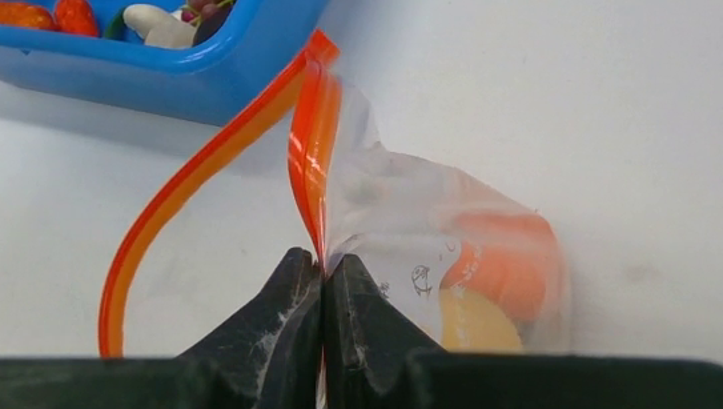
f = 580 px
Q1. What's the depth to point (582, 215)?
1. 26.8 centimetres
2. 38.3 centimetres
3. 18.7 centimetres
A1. 2

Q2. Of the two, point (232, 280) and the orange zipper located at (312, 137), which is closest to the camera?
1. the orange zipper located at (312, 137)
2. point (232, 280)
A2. 1

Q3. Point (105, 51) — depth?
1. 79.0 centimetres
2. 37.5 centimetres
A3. 2

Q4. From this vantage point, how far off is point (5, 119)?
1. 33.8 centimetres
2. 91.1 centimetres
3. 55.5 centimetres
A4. 3

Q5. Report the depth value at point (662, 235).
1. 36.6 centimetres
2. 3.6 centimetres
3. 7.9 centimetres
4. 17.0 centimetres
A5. 1

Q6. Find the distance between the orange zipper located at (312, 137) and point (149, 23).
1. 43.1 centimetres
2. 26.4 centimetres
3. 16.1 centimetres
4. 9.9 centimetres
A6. 1

